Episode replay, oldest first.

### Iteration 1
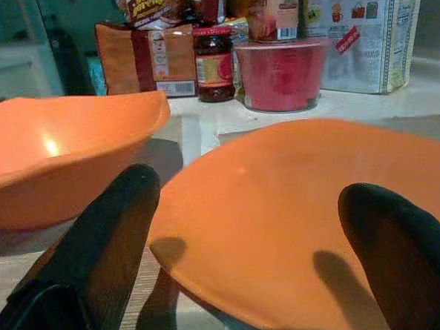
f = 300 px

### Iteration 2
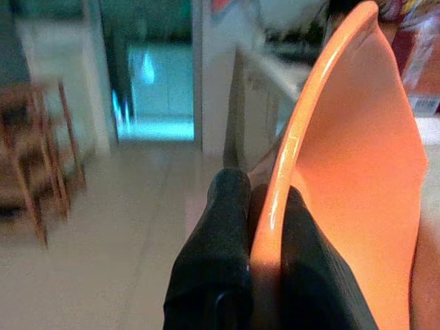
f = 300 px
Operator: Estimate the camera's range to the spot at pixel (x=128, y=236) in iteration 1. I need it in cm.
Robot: I'd say 7.8 cm.
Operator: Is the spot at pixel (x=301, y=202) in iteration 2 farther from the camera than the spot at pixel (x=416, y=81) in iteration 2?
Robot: No.
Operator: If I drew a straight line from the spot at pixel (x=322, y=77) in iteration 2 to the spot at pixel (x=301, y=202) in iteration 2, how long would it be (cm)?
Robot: It comes to 3.2 cm.
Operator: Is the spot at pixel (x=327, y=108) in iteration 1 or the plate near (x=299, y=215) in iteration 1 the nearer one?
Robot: Looks like the plate near (x=299, y=215) in iteration 1.
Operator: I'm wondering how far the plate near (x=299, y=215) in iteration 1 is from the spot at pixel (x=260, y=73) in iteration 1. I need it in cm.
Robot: Close to 25.0 cm.
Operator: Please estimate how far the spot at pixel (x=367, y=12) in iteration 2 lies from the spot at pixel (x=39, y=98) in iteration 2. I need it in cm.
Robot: Straight line: 134.0 cm.
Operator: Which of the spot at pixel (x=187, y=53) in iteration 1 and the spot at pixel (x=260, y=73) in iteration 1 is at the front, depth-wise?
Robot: The spot at pixel (x=260, y=73) in iteration 1, by the look of it.
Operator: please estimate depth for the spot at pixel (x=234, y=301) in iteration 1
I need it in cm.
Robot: It's roughly 10.9 cm from the lens.
